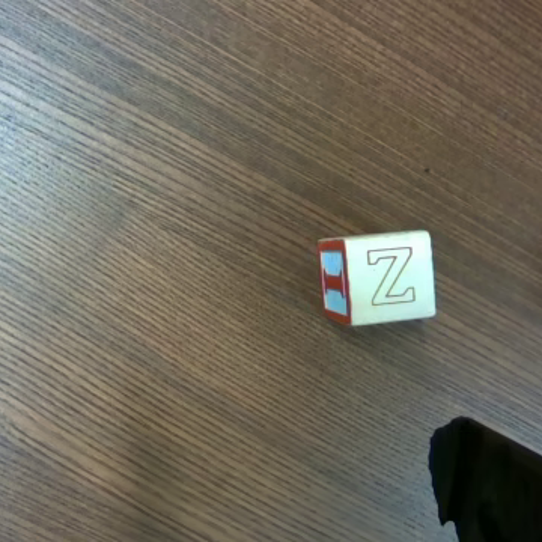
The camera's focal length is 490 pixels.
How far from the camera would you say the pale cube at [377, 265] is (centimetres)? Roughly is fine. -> 16 cm or so.
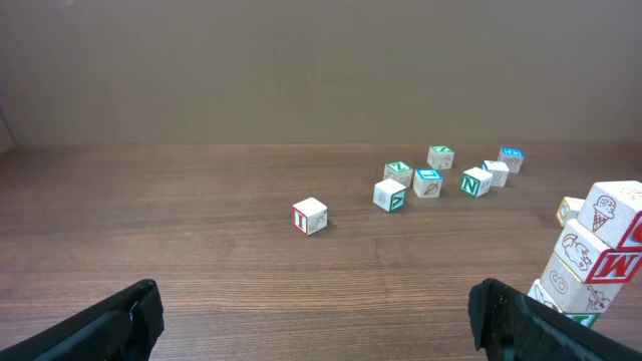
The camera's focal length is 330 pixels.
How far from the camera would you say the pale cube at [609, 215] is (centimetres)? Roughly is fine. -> 20 cm or so.
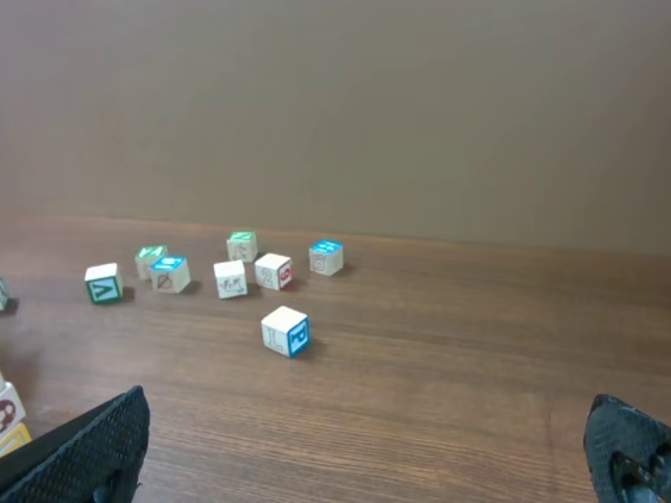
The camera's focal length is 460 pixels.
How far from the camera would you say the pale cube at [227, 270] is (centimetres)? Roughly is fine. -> 49 cm or so.
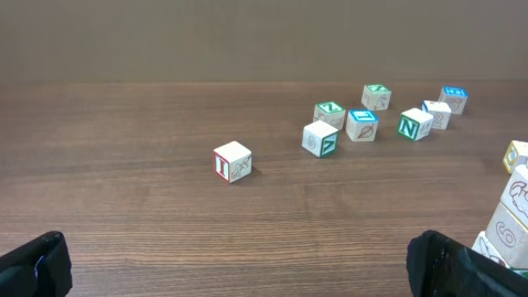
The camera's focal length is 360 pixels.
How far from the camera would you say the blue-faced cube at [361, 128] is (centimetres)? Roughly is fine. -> 45 cm or so.
